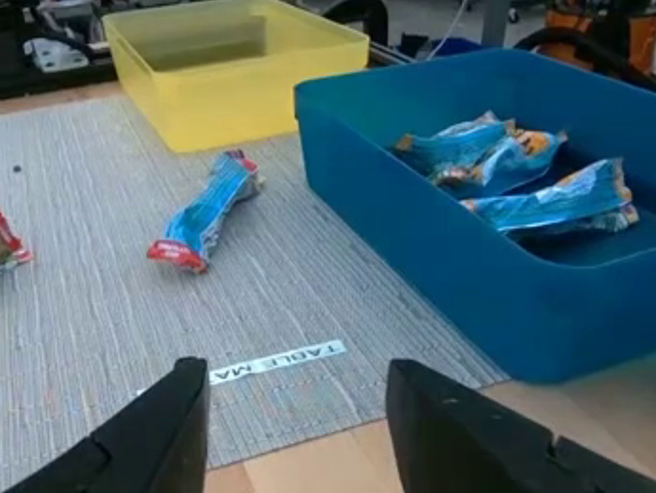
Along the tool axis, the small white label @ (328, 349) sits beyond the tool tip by 0.169 m.
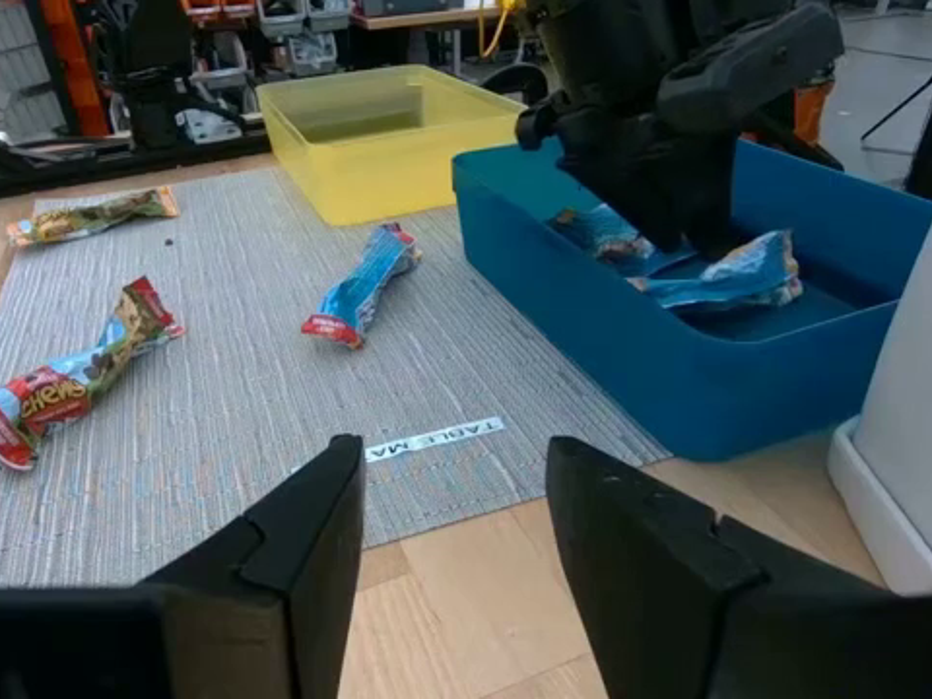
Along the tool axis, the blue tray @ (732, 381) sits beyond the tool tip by 0.121 m.
